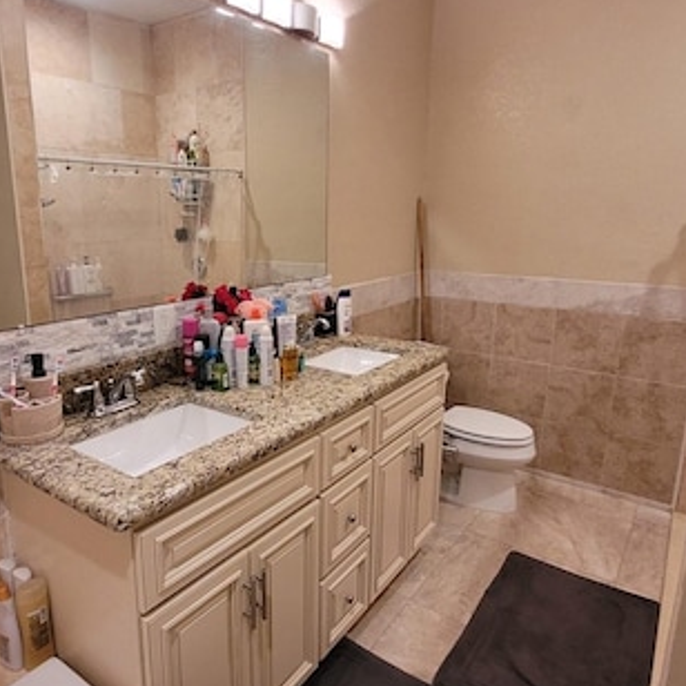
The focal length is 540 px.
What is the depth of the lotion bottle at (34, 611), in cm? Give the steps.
Endpoints: (21, 565), (36, 667)
Physical size: about 22.8 cm
Size in the image = sqrt((36 - 21)^2 + (667 - 565)^2) = 103 px
Depth = focal length * physical size / size in the image = 540 * 22.8 / 103 = 119.5 cm
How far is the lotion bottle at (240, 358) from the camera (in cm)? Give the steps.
Endpoints: (241, 333), (240, 389)
Physical size: about 16.2 cm
Size in the image = sqrt((241 - 240)^2 + (389 - 333)^2) = 56 px
Depth = focal length * physical size / size in the image = 540 * 16.2 / 56 = 156.2 cm
